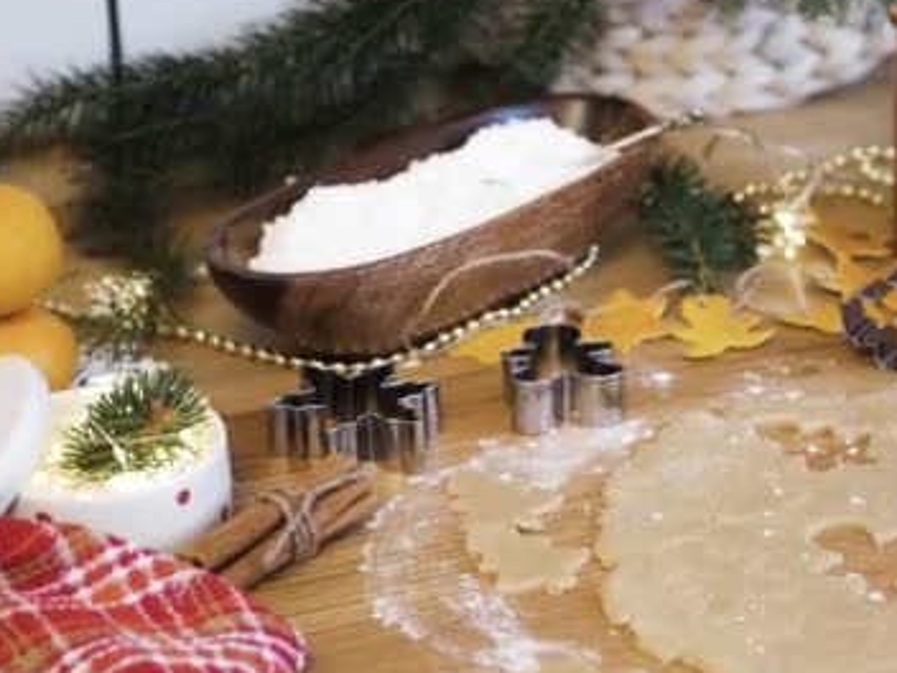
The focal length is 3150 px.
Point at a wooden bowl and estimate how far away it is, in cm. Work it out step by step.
Location: (416, 274)
Endpoints: (243, 309), (645, 156)
Size in pixels = √((645 − 243)² + (309 − 156)²) = 430 px
Physical size ≈ 17.2 cm
Distance from the camera = focal length × physical size ÷ size in pixels = 3150 × 17.2 ÷ 430 = 126.0 cm
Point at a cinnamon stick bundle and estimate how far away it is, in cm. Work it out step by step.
Location: (284, 521)
Endpoints: (192, 564), (373, 475)
Size in pixels = √((373 − 192)² + (564 − 475)²) = 202 px
Physical size ≈ 7.2 cm
Distance from the camera = focal length × physical size ÷ size in pixels = 3150 × 7.2 ÷ 202 = 112.3 cm
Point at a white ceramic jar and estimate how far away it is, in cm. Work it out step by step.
Location: (133, 495)
Endpoints: (34, 472), (230, 493)
Size in pixels = √((230 − 34)² + (493 − 472)²) = 197 px
Physical size ≈ 7.0 cm
Distance from the camera = focal length × physical size ÷ size in pixels = 3150 × 7.0 ÷ 197 = 111.9 cm
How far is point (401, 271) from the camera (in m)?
1.228
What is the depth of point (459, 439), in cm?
121.0
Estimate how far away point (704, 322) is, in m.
1.284
